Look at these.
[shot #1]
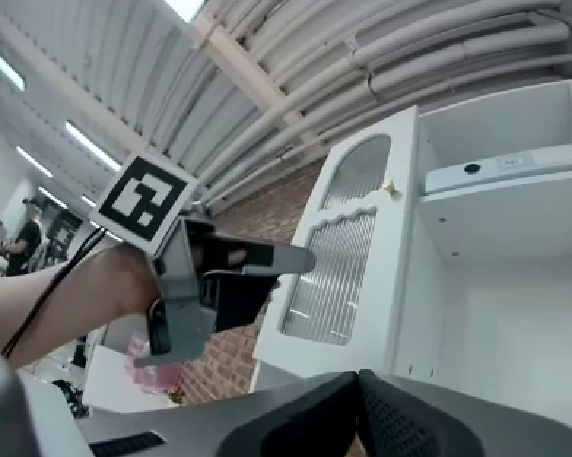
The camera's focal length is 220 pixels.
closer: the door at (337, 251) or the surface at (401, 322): the surface at (401, 322)
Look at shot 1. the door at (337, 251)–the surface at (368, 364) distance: 10 inches
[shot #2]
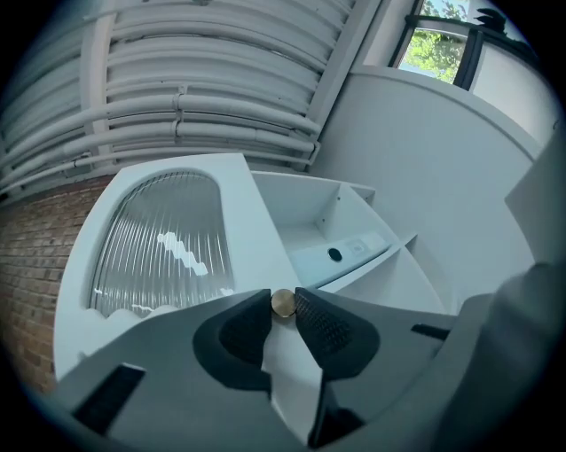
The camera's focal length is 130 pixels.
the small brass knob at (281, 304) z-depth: 4 inches
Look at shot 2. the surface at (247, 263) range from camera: 5 inches
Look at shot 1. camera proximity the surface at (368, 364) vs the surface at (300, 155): the surface at (368, 364)
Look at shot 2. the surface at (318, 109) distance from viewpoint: 41 inches
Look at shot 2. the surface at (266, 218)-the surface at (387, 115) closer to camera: the surface at (266, 218)
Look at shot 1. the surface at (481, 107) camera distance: 16 inches
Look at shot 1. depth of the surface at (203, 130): 106 inches
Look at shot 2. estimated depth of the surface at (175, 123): 23 inches
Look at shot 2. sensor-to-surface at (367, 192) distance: 26 inches
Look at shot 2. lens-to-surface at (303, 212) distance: 23 inches
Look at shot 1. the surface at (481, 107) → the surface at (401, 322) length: 24 inches
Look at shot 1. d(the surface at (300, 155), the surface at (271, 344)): 68 inches
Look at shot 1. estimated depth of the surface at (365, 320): 11 inches
